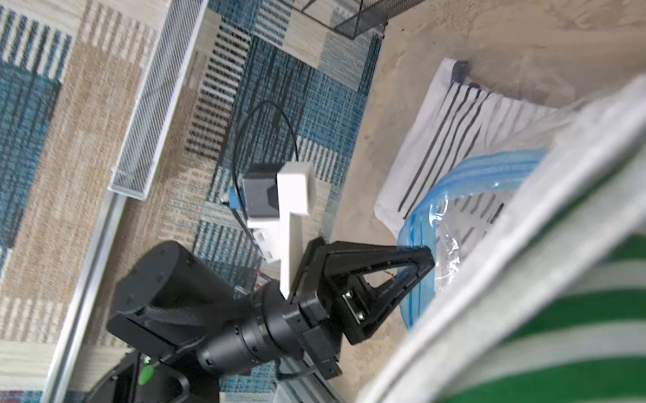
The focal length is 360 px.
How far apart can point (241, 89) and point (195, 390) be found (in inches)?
22.30

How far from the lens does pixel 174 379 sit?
0.311 m

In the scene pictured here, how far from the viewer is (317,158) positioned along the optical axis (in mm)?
826

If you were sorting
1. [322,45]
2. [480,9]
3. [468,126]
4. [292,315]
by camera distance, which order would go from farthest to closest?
[322,45], [480,9], [468,126], [292,315]

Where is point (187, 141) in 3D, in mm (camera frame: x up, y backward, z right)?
(103, -715, -251)

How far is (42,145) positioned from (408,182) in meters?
0.584

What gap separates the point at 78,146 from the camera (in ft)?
2.112

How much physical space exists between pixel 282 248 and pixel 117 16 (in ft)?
1.928

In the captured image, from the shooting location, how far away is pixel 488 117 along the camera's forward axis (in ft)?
1.550

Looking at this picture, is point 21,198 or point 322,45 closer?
point 21,198

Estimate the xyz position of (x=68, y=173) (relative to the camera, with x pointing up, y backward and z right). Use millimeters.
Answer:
(40, -640, -414)

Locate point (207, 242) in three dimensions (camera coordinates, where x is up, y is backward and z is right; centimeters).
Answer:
(-7.8, -74.4, -22.5)

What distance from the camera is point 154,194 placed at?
0.699m

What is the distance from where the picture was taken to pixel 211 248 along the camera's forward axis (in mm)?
747

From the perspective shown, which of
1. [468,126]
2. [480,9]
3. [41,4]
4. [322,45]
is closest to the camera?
[468,126]

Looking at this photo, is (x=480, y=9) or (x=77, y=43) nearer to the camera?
(x=480, y=9)

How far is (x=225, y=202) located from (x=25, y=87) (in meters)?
0.340

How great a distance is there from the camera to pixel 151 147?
63.8cm

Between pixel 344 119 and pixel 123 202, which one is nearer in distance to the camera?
pixel 123 202

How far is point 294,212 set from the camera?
0.255 m

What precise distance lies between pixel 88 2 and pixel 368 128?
0.509m

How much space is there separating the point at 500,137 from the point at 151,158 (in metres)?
0.542

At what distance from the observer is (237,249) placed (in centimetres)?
76.9
